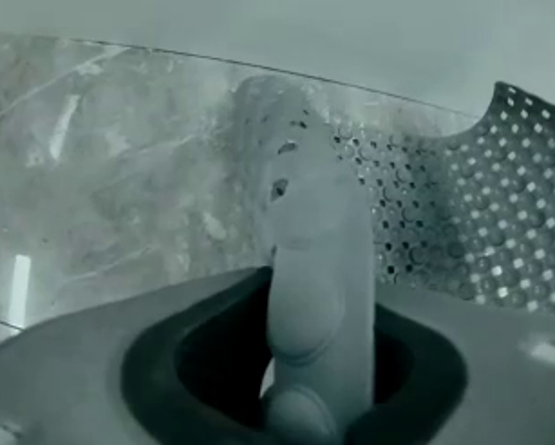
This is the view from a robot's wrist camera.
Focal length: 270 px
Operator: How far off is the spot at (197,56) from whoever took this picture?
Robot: It's roughly 12.2 in from the lens.
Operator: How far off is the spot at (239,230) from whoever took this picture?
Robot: It's roughly 11.3 in from the lens.
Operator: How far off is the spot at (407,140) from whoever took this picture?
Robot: It's roughly 14.6 in from the lens.
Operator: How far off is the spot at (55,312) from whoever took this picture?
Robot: It's roughly 9.0 in from the lens.
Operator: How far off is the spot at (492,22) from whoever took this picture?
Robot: It's roughly 9.3 in from the lens.
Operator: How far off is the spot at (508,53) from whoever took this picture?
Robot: It's roughly 11.2 in from the lens.
